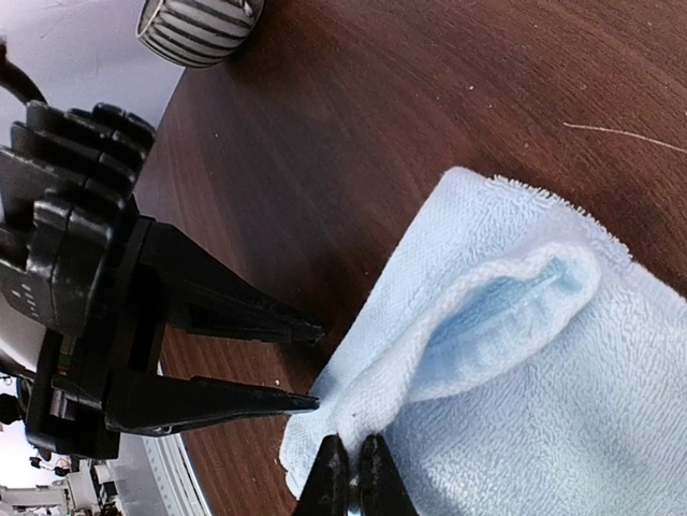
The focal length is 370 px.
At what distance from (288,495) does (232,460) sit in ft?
0.20

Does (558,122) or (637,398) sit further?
(558,122)

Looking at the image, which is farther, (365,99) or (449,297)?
(365,99)

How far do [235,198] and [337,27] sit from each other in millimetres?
118

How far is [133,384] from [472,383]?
103mm

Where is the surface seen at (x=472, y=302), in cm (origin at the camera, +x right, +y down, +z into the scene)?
(3.4, 1.3, 9.7)

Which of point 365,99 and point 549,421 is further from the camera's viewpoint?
point 365,99

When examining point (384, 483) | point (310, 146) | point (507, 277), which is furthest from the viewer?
point (310, 146)

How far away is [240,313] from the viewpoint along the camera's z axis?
131 millimetres

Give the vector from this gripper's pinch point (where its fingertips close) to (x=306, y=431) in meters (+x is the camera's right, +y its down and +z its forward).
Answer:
(-0.019, 0.019, 0.048)

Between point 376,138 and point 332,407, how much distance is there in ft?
0.36

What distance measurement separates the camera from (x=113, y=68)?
328 millimetres

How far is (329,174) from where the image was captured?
0.16 meters

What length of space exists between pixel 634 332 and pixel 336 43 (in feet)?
0.58

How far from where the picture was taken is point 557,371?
0.275 feet

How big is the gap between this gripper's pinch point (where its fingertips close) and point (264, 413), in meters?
0.04

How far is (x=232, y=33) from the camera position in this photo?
20.9cm

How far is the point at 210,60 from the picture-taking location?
8.89 inches

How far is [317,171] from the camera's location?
167 mm

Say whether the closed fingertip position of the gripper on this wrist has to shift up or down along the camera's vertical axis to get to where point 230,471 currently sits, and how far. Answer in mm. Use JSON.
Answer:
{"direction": "down", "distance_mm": 92}

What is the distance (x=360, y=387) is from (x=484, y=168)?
0.08 metres

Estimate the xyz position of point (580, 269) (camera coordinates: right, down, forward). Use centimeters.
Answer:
(5.7, 0.3, 7.7)

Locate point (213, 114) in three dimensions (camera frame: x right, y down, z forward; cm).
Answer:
(-10.7, -11.1, 25.8)

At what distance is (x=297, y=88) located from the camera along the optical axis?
0.18 metres

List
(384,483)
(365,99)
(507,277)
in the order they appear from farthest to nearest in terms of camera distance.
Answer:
(365,99) → (507,277) → (384,483)

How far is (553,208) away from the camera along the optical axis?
91mm

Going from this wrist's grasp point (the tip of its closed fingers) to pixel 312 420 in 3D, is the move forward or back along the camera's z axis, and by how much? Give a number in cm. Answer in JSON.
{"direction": "forward", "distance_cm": 4.6}
